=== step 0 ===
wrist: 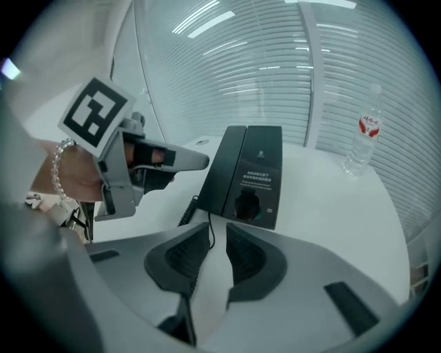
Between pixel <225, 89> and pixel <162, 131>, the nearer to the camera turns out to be pixel <225, 89>.
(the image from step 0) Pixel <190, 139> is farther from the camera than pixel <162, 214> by 52 centimetres.
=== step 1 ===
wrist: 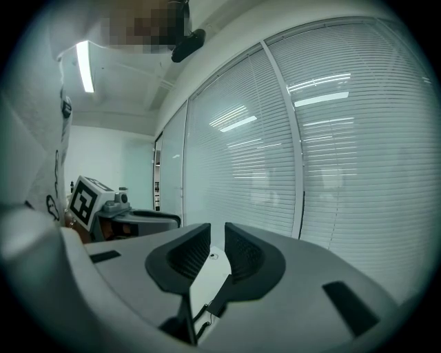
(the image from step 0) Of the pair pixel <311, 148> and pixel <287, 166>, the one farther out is pixel <311, 148>.
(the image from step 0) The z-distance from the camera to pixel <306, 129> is 30 centimetres.
